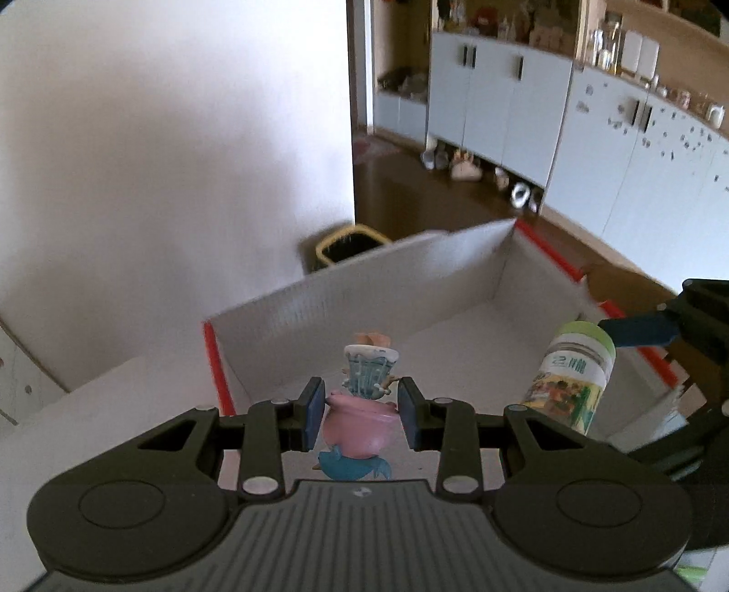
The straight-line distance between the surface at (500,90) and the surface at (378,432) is 209 cm.
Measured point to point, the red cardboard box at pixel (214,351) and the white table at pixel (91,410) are 23 cm apart.
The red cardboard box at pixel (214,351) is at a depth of 20 cm.
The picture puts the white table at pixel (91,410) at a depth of 27 cm.
